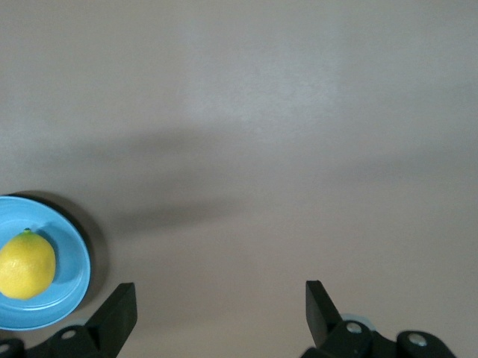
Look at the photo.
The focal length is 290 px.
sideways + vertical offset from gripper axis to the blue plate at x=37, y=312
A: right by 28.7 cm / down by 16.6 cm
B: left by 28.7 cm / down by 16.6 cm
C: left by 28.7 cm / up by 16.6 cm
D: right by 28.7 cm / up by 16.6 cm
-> B
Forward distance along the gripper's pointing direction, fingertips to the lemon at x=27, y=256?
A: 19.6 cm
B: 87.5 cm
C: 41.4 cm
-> A
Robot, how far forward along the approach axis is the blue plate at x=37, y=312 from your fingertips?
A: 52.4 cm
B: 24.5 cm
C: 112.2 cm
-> B
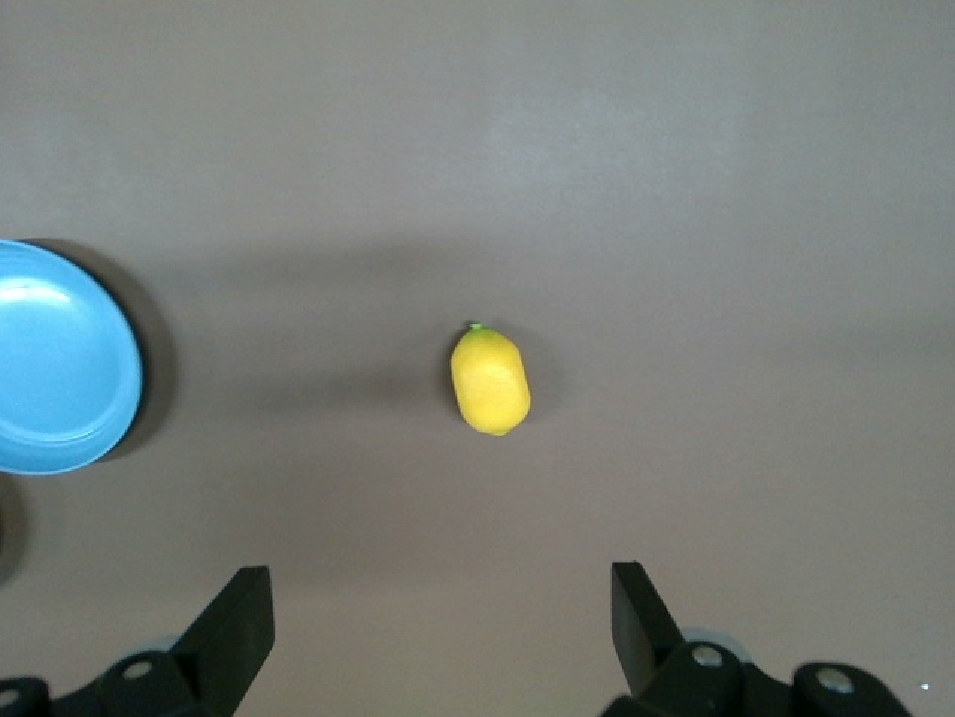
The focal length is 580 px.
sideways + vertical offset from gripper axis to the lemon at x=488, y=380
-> right by 1.9 cm / up by 1.2 cm
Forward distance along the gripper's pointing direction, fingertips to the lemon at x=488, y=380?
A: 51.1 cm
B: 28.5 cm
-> B
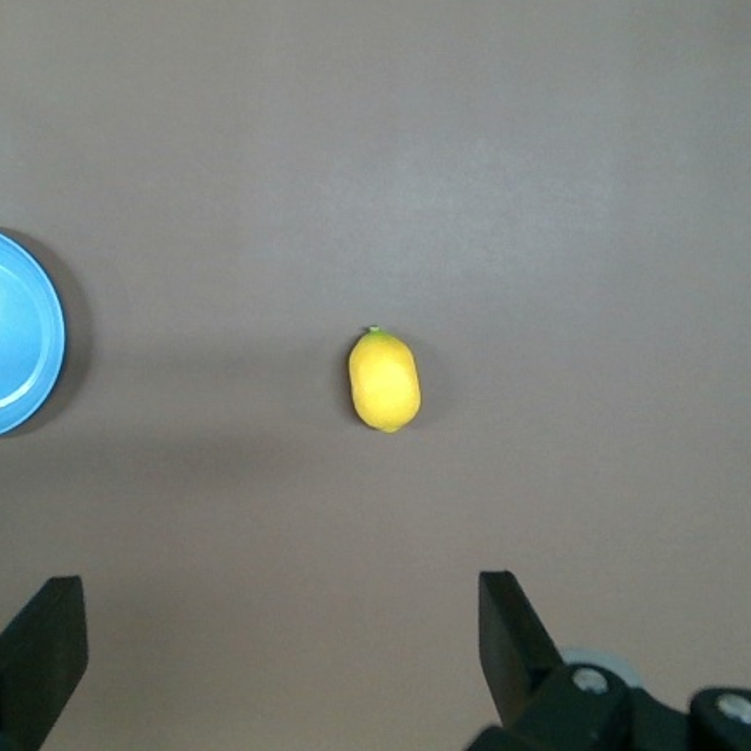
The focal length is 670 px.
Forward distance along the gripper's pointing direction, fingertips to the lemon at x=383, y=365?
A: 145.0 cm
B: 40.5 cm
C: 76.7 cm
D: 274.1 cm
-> B
